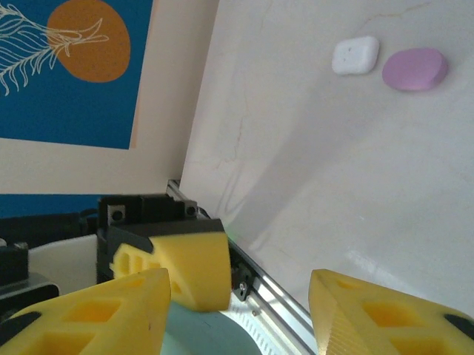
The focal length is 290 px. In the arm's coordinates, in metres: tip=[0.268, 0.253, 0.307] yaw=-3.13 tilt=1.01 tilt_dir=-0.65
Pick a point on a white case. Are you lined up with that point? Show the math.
White case: at (355, 56)
Where the gripper would land if lowered vertically: right of the picture
Error right in the picture ≈ -0.107 m
Error up in the picture ≈ 0.207 m
Picture right, in the arm's axes = (cos(yaw), sin(yaw)) = (cos(-3.13), sin(-3.13)) = (-1.000, -0.012)
Picture up, in the arm's axes = (-sin(yaw), cos(yaw)) = (0.012, -1.000)
Move = error right · picture right + error up · picture up = -0.107 · (-1.000, -0.012) + 0.207 · (0.012, -1.000) = (0.109, -0.206) m
New position = tip + move = (0.268, 0.253) + (0.109, -0.206) = (0.377, 0.047) m
Length of the move = √(0.109² + (-0.206)²) = 0.233 m
Lined up (within 0.02 m)? 0.233 ≥ 0.02, so no
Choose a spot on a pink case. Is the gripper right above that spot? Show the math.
Pink case: at (415, 69)
Where the gripper would land if lowered vertically: right of the picture
Error right in the picture ≈ -0.039 m
Error up in the picture ≈ 0.165 m
Picture right, in the arm's axes = (cos(yaw), sin(yaw)) = (cos(-3.13), sin(-3.13)) = (-1.000, -0.012)
Picture up, in the arm's axes = (-sin(yaw), cos(yaw)) = (0.012, -1.000)
Move = error right · picture right + error up · picture up = -0.039 · (-1.000, -0.012) + 0.165 · (0.012, -1.000) = (0.041, -0.165) m
New position = tip + move = (0.268, 0.253) + (0.041, -0.165) = (0.309, 0.088) m
Length of the move = √(0.041² + (-0.165)²) = 0.170 m
Lined up (within 0.02 m)? 0.170 ≥ 0.02, so no
